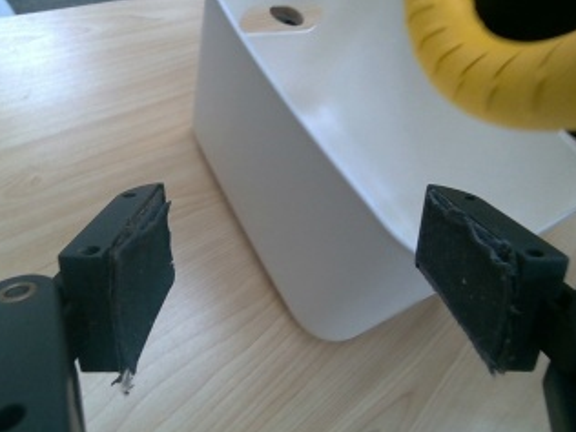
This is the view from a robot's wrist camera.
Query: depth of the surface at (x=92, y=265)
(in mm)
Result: Approximately 70 mm
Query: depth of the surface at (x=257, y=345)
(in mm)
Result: Approximately 282 mm
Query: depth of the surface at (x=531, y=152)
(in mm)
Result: Approximately 283 mm
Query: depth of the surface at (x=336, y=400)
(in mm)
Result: Approximately 278 mm
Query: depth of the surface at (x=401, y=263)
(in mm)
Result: Approximately 190 mm
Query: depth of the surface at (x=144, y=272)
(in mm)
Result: Approximately 86 mm
